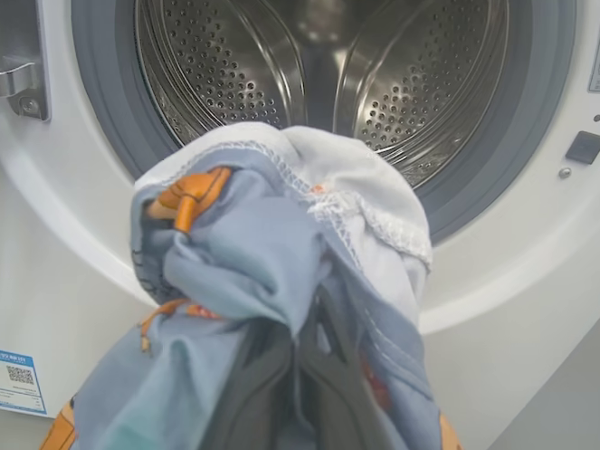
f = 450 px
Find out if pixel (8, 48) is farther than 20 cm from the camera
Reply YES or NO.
YES
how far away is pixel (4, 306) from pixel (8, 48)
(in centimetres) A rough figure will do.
23 cm
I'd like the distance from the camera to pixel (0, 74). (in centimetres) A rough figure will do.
27 cm
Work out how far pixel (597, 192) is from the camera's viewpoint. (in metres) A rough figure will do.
0.33 m
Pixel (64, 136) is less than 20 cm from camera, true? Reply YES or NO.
NO
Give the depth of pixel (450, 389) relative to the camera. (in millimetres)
440 mm
